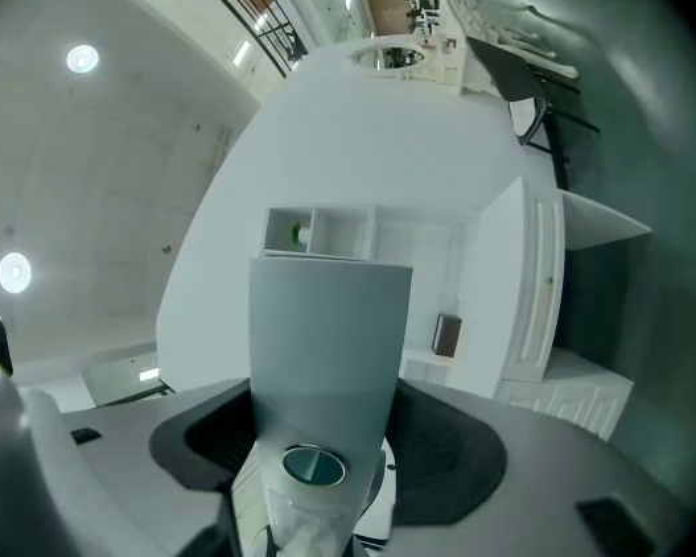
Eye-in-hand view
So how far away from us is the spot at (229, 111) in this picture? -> 355.8 centimetres
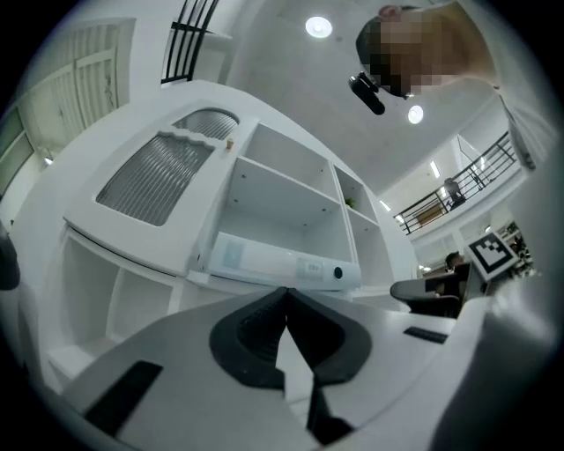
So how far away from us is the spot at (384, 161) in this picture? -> 314.1 centimetres
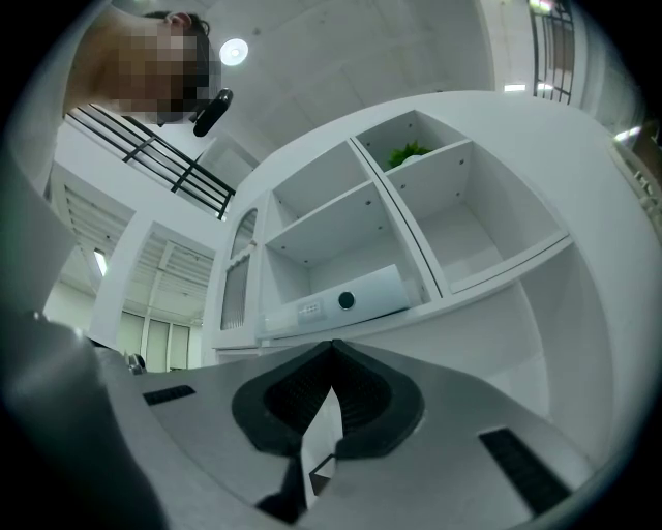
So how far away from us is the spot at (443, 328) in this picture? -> 36.8 centimetres
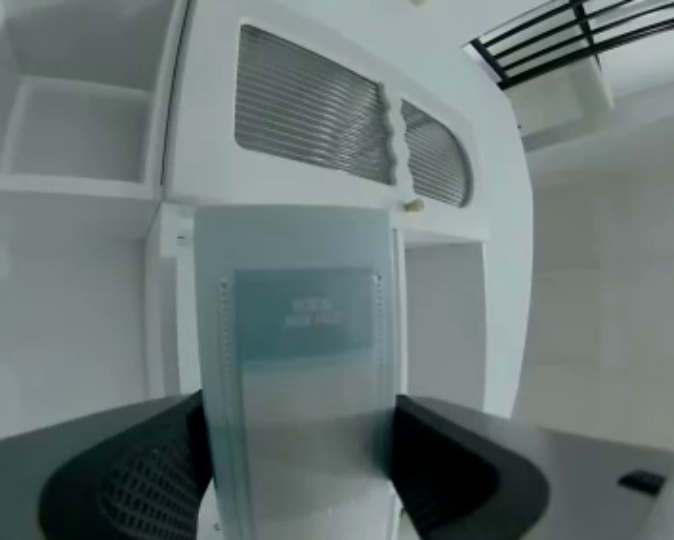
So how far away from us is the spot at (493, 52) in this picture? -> 170.8 centimetres
